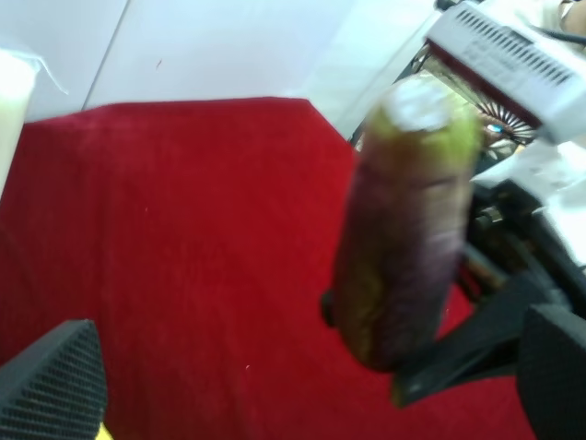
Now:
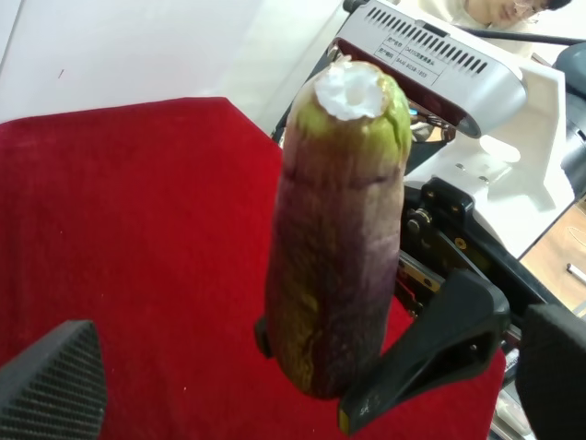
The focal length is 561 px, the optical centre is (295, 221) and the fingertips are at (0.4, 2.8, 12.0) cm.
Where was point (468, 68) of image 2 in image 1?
[550, 79]
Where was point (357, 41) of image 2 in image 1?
[444, 42]
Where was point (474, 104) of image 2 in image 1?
[553, 113]
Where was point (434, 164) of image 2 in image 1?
[510, 166]
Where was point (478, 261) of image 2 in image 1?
[545, 263]
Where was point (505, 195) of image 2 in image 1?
[580, 202]
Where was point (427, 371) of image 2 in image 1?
[484, 361]
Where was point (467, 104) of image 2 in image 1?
[546, 112]
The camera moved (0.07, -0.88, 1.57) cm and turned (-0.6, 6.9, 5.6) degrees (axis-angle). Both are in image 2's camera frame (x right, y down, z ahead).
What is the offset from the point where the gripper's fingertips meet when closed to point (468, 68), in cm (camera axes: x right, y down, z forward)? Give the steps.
In image 1: (550, 79)
Lens distortion: small
Corrected for the turn = (550, 79) rotated by (0.6, -6.9, -5.6) degrees = (459, 59)
Shift in x = 459 - 468 = -9 px, too small to triangulate
Depth by eye ≈ 21.5 cm
Right of the camera = (x - centre x) × depth / focal length = (468 - 295) × 21.5 / 561 = 6.6 cm
Down from the camera = (y - centre y) × depth / focal length = (68 - 221) × 21.5 / 561 = -5.9 cm
From the fingertips = (right, down, depth) - fingertips = (6.6, -5.9, 21.5) - (0.4, 2.8, 12.0) = (6.2, -8.7, 9.5) cm
Between the fingers? no
